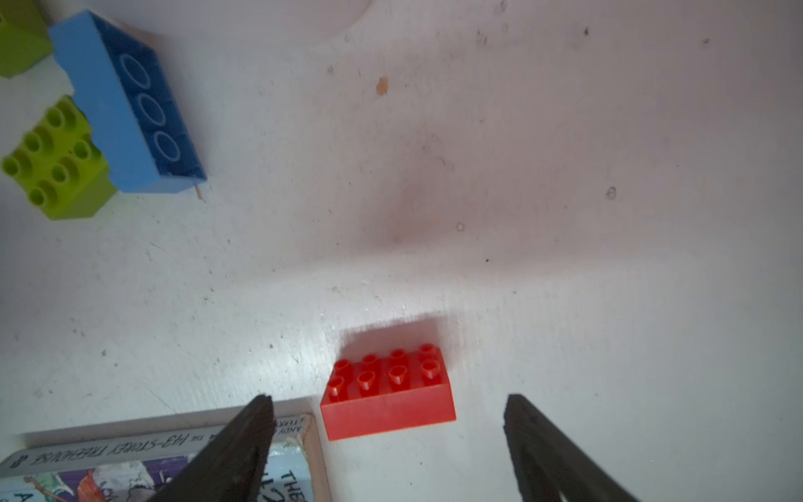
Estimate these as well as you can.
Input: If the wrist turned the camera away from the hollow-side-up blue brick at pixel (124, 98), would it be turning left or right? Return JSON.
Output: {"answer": "right"}
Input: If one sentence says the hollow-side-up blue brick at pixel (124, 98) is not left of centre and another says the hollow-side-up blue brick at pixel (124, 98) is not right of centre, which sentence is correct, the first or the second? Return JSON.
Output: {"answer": "the second"}
